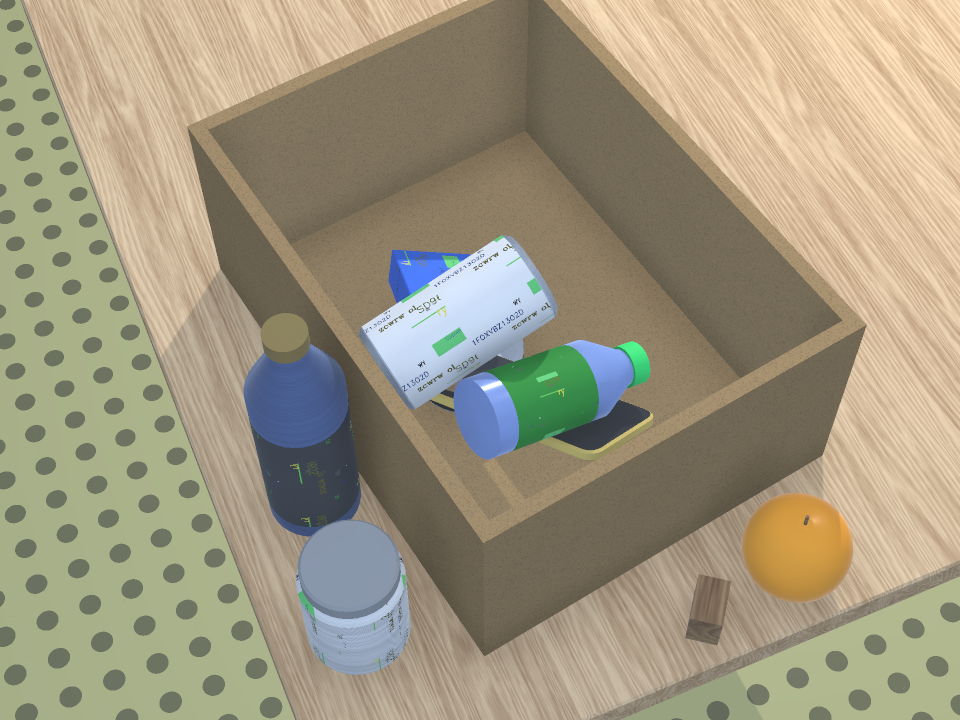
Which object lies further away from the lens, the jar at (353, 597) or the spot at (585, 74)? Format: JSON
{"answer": "spot at (585, 74)"}
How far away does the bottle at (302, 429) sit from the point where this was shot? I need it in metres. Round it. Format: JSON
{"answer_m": 1.04}
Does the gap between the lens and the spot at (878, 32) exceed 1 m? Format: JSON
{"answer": true}
